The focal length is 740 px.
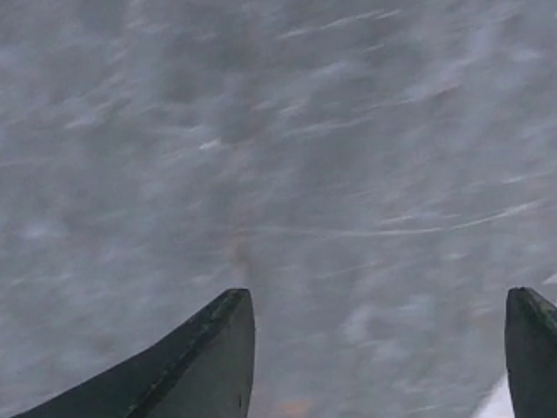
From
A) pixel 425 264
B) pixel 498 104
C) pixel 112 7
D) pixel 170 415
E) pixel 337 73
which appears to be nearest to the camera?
pixel 170 415

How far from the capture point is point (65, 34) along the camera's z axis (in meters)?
0.21

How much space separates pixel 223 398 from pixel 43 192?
5.57 inches

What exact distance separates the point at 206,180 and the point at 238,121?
24mm

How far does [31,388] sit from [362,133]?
0.16 meters

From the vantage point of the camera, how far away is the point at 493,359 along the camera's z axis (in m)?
0.36

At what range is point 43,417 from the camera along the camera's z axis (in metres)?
0.09

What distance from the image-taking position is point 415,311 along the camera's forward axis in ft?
1.05

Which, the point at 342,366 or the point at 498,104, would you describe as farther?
the point at 342,366

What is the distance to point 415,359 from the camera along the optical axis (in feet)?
1.12

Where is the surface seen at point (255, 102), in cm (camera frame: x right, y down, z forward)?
(-0.6, -3.4, 23.7)

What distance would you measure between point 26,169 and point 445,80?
0.14m

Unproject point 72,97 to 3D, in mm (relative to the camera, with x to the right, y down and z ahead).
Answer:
(-58, -32, 223)

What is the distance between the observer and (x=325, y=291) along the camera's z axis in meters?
0.30

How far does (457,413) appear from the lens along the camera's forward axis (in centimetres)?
37.9

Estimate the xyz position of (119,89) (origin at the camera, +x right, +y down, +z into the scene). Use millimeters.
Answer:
(-45, -35, 225)

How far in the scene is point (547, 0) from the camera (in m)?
0.24

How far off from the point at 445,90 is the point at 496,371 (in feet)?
0.58

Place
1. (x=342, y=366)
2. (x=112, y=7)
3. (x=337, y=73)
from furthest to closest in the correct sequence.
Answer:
(x=342, y=366)
(x=337, y=73)
(x=112, y=7)

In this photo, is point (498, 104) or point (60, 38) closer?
point (60, 38)

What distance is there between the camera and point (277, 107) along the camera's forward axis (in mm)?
241

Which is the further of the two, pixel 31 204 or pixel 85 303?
pixel 85 303

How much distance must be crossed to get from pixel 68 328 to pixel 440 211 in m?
0.14
